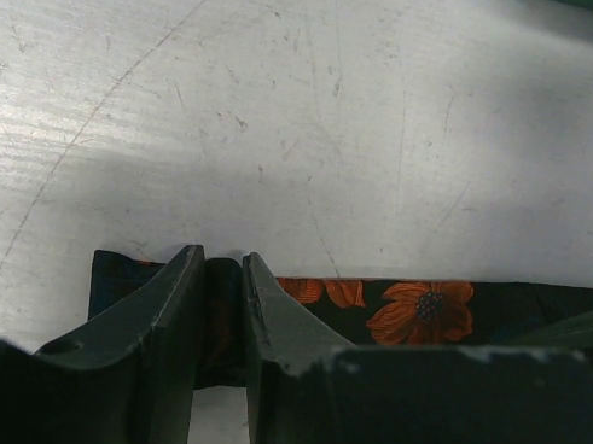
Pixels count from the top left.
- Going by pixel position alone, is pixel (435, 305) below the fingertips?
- Yep.
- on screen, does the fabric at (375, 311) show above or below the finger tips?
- Below.
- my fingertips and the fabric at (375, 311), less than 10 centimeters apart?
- Yep.
